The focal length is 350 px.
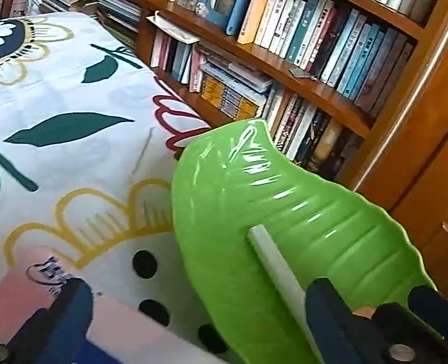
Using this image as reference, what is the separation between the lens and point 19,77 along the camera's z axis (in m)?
0.300

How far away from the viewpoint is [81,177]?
0.793 ft

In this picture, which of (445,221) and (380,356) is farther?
(445,221)

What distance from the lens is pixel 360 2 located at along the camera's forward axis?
60.6 centimetres

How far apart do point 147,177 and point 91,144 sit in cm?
5.6

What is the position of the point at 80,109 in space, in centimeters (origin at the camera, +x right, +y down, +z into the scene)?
(-13.0, -6.7, 29.4)

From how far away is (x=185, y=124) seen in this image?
1.052 ft

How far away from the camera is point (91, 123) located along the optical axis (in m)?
0.285

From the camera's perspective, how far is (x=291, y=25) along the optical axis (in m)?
0.804

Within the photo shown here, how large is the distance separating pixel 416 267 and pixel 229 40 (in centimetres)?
77.7

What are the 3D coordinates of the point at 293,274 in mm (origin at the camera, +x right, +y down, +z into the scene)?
(46, 61, 223)

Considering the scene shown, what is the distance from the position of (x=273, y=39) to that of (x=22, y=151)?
0.760 meters

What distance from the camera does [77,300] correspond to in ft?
0.302

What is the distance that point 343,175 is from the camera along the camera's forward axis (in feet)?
2.596

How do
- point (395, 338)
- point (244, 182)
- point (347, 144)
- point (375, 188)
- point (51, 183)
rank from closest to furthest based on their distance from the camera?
point (395, 338)
point (51, 183)
point (244, 182)
point (347, 144)
point (375, 188)

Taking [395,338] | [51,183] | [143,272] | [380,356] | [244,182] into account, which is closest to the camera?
[380,356]

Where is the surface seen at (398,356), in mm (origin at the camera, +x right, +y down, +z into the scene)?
(45, 43, 72)

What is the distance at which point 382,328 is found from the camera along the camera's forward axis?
14.1 cm

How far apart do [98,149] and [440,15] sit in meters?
0.621

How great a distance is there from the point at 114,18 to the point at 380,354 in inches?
52.79

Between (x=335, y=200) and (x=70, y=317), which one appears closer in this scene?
(x=70, y=317)

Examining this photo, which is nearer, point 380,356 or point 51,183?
point 380,356

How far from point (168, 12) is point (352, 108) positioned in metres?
0.602
